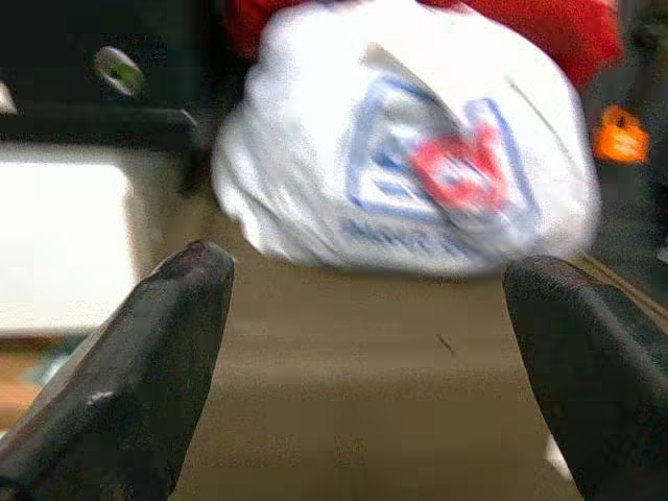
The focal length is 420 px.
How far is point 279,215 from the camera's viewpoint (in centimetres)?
34.0

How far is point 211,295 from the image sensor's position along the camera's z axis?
0.266 feet

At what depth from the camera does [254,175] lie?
0.36 metres

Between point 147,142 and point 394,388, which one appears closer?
point 394,388

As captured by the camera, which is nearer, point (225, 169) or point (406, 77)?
point (406, 77)

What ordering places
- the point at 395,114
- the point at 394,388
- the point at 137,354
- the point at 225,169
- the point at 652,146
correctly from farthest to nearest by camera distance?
the point at 652,146 → the point at 225,169 → the point at 395,114 → the point at 394,388 → the point at 137,354

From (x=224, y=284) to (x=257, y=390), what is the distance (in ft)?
0.56

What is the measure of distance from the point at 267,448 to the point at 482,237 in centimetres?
21.6

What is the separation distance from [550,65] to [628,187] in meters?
0.54

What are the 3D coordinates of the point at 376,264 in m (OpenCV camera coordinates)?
(0.035, 0.014, 0.353)

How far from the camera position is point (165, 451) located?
66 mm

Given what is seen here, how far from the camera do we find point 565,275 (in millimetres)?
81

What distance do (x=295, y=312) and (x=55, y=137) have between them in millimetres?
224

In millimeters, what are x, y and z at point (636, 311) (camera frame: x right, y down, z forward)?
(49, 10, 68)

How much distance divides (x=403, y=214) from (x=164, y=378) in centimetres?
28.1

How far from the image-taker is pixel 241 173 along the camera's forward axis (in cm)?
38.0

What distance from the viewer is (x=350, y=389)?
25.5 cm

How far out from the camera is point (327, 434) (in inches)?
10.31

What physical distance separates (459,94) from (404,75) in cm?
4.1

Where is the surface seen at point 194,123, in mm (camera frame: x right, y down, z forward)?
(-109, -97, 332)

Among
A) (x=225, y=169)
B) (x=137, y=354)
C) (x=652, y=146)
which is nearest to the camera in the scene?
(x=137, y=354)

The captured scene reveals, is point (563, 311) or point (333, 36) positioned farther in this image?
point (333, 36)

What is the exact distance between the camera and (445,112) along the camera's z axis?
1.000ft
